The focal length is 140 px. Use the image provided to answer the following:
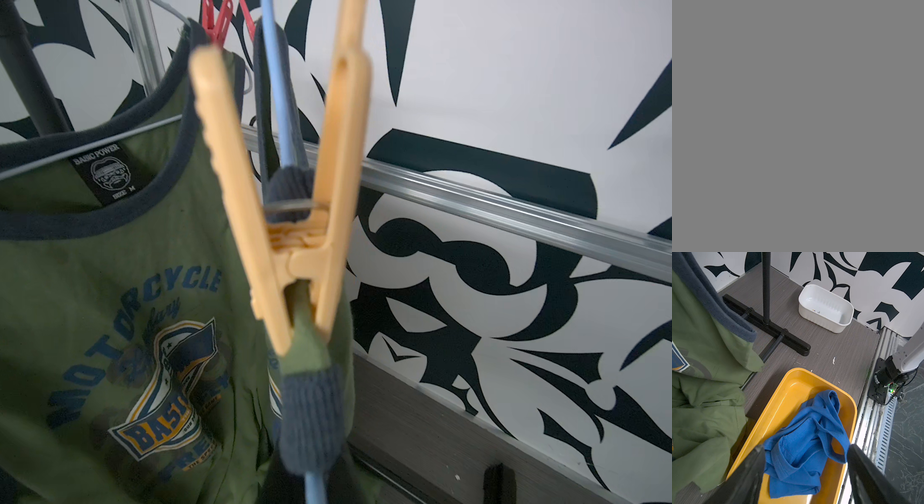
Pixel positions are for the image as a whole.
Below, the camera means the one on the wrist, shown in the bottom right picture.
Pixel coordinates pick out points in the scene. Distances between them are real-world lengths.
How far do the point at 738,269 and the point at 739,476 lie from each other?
790 millimetres

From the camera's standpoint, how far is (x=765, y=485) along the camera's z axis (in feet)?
1.236

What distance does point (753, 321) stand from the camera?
21.64 inches

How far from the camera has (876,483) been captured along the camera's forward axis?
0.064 meters

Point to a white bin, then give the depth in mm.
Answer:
(824,308), 687 mm

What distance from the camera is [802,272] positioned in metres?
0.727

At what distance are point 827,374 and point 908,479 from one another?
414 mm

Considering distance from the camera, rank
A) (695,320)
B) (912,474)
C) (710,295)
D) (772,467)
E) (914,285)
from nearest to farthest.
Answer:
1. (710,295)
2. (695,320)
3. (772,467)
4. (912,474)
5. (914,285)

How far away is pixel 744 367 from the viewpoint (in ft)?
1.002

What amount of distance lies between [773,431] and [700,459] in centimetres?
22.2

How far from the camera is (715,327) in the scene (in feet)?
0.698

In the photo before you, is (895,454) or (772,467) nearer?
(772,467)

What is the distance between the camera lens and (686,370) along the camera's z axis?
0.809 feet

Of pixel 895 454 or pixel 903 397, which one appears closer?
pixel 895 454

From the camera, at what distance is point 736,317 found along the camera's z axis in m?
0.205

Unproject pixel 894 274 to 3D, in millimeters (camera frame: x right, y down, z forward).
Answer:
(393, -395, 544)

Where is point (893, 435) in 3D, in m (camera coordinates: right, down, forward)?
(0.341, 0.192, 0.495)

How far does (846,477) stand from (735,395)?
393mm
